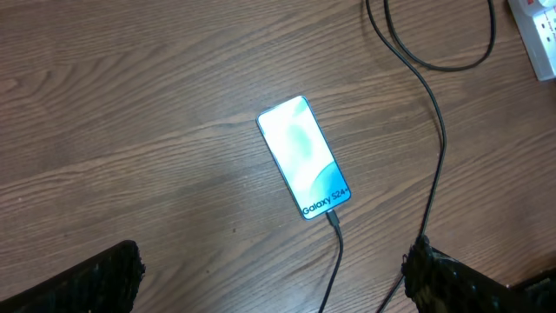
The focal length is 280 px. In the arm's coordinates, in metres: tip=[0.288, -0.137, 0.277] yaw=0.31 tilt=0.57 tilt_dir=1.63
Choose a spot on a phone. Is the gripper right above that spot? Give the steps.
Phone: at (288, 125)
Spot straight below the gripper: (244, 201)
Gap right in the image ≈ 0.058 m
Gap up in the image ≈ 0.102 m
Image right, in the arm's axes = (cos(yaw), sin(yaw)) = (cos(0.31), sin(0.31)) = (0.952, 0.305)
Image up, in the arm's axes = (-sin(yaw), cos(yaw)) = (-0.305, 0.952)
Move = gap right × image right + gap up × image up = 0.058 × (0.952, 0.305) + 0.102 × (-0.305, 0.952) = (0.024, 0.115) m
Target = tip + move = (0.288, -0.137) + (0.024, 0.115) = (0.312, -0.022) m
Distance to move = √(0.024² + 0.115²) = 0.117 m
Lined up (within 0.02 m)? 0.117 ≥ 0.02, so no
